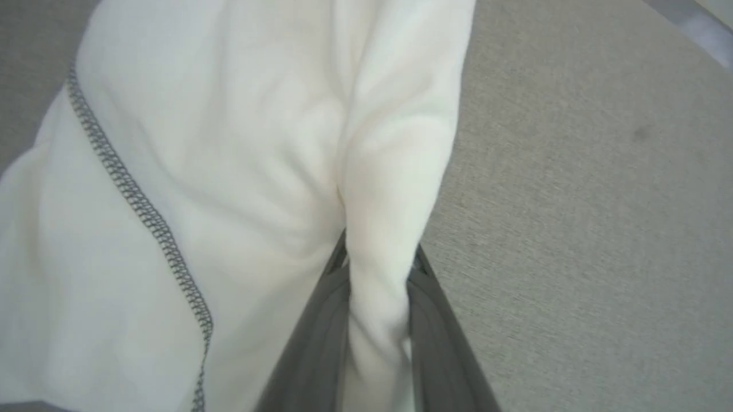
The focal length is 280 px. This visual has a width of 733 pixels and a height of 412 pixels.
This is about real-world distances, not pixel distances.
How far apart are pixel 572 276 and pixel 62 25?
0.302 meters

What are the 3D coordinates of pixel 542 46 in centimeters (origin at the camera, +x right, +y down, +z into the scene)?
(11.3, -10.1, 17.6)

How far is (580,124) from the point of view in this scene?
0.182 meters

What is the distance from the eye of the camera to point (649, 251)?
187 millimetres

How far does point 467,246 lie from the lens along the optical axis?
0.159 meters

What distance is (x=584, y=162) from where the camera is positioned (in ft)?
0.592

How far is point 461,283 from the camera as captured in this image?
157 mm

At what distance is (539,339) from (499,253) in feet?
0.189

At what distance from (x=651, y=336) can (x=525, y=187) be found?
141mm

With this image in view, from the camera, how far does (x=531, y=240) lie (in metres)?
0.168

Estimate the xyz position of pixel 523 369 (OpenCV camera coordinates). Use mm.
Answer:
(92, 96, 161)

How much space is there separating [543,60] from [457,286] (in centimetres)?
15.3

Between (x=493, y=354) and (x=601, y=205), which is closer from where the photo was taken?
(x=493, y=354)

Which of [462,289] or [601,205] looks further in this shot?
[601,205]

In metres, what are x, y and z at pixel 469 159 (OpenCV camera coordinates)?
(0.060, -0.026, 0.163)

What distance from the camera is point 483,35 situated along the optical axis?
0.165m

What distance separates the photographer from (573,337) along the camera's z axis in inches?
6.67

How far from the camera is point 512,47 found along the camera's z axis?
0.171 metres

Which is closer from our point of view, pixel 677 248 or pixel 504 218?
pixel 504 218

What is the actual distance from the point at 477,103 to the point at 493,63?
0.028m

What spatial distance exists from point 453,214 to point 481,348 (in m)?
0.077
